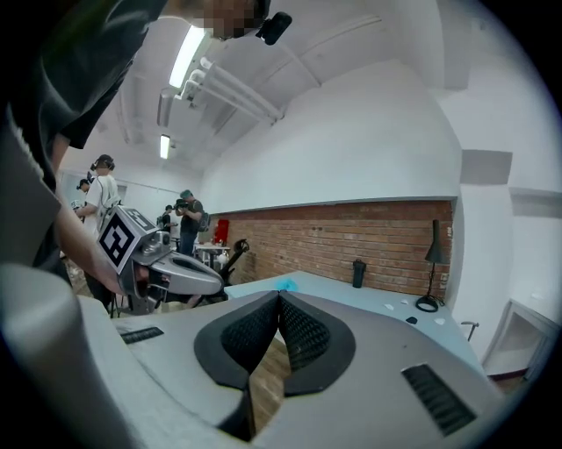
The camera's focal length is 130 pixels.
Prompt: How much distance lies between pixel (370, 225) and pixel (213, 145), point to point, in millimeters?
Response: 3499

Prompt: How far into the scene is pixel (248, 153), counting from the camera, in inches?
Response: 81.2

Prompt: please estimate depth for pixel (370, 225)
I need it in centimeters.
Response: 92.0

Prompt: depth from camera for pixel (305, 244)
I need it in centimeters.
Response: 130.7

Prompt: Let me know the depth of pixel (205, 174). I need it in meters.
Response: 3.850

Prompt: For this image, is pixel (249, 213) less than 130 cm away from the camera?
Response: No

